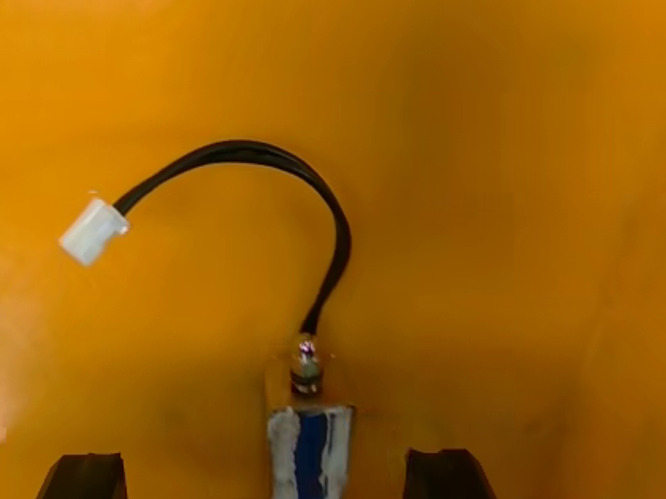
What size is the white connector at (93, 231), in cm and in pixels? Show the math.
Actual size ≈ 1.1 cm
Endpoints: (71, 254), (116, 209)
Size in the image = √((116 − 71)² + (254 − 209)²) = 64 px
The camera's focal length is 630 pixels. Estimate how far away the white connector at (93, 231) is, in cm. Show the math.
Depth = focal length × actual size ÷ size in the image = 630 × 1.1 ÷ 64 = 10.8 cm
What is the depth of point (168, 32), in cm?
10.0
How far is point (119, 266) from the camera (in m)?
0.112
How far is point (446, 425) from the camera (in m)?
0.131
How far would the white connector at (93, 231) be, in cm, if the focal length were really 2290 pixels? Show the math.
Depth = focal length × actual size ÷ size in the image = 2290 × 1.1 ÷ 64 = 39.4 cm
